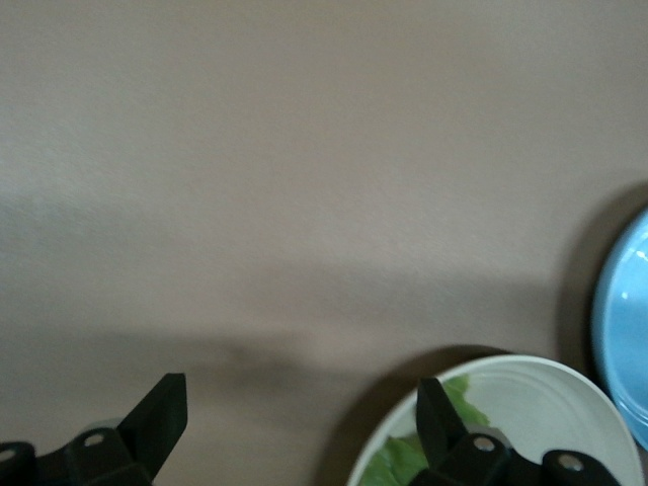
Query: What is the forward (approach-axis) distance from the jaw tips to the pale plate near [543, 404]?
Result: 2.9 in
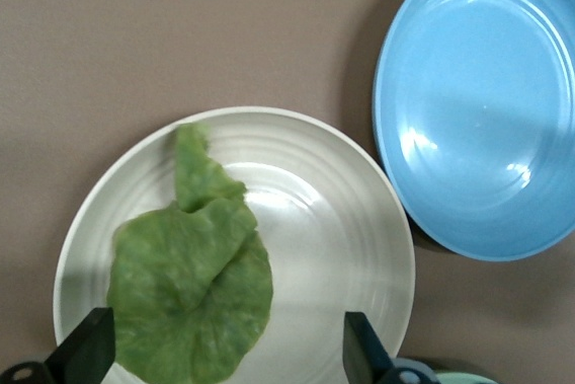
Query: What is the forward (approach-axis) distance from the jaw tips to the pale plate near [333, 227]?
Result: 2.9 in
